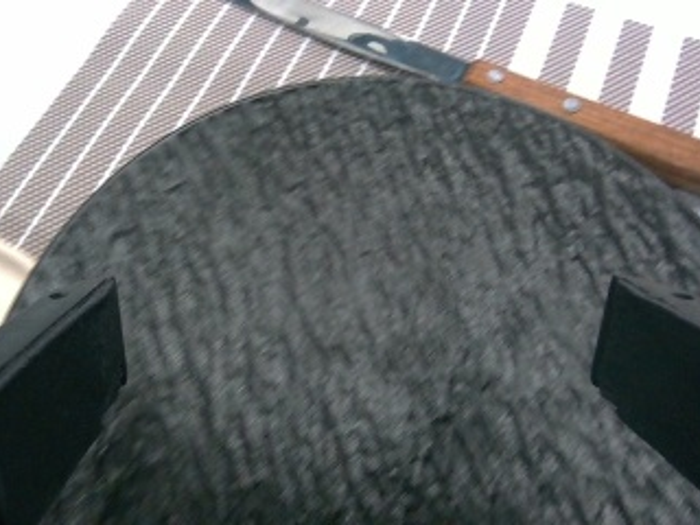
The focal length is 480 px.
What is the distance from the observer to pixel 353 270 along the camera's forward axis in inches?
5.56

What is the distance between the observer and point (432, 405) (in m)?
0.131

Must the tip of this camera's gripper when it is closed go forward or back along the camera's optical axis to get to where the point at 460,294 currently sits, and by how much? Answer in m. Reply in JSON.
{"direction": "forward", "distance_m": 0.028}

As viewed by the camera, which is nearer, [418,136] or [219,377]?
[219,377]

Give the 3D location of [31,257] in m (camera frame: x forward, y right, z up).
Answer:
(0.148, -0.105, 0.002)

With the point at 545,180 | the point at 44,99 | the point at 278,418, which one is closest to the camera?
the point at 278,418

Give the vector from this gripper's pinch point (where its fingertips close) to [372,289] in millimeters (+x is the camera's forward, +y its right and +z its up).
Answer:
(27, 7, 1)

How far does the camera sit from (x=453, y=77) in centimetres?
17.6

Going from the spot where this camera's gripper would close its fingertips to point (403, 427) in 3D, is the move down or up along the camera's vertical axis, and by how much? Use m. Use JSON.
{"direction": "down", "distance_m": 0.036}

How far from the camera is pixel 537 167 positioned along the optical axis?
148 mm

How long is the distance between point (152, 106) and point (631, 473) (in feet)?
0.621

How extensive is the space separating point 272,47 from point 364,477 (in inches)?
6.17

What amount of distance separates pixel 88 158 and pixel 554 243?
15.8 centimetres

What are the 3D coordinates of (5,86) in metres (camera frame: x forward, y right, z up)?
(0.171, -0.133, 0.068)

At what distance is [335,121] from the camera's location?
0.488 ft

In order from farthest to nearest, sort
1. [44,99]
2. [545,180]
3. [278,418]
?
[44,99], [545,180], [278,418]

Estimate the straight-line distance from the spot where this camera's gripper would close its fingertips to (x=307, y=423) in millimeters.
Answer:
39

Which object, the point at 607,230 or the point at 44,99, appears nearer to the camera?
the point at 607,230

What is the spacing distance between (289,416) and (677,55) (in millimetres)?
195

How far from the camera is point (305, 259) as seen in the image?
0.461 ft

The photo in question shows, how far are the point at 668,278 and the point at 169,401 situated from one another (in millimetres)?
142

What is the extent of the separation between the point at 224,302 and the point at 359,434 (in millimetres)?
52

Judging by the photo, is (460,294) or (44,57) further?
(44,57)

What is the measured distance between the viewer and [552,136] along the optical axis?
0.148 m

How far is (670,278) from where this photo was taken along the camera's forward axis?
0.140 metres

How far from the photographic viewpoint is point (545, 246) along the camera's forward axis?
0.145 metres

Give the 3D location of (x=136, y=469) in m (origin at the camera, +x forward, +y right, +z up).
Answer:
(0.117, -0.055, -0.053)
